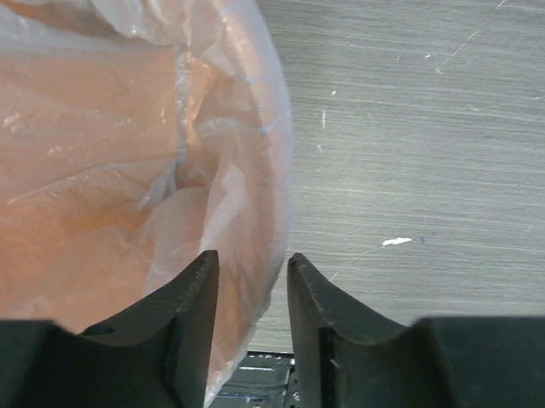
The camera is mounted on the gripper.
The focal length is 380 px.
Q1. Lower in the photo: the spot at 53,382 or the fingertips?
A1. the spot at 53,382

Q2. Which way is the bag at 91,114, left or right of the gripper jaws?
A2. left

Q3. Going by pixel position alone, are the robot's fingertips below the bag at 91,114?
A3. yes

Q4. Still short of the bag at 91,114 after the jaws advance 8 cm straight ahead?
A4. yes

